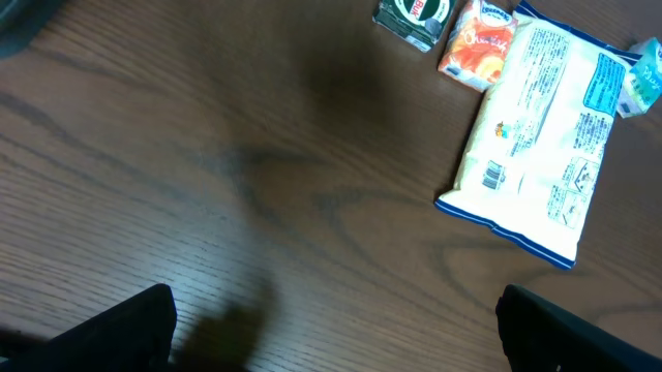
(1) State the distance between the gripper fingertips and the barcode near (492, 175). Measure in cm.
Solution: 24.9
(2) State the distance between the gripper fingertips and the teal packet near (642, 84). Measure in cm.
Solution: 42.9
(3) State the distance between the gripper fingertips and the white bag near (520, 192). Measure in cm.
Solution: 26.0
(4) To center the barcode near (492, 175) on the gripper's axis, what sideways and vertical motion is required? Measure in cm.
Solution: right by 14.1, down by 4.8
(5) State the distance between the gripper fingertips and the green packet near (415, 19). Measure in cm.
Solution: 27.5
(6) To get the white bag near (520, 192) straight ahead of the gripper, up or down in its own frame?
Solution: down
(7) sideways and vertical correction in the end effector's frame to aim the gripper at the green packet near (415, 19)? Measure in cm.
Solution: right by 7.2, up by 7.6
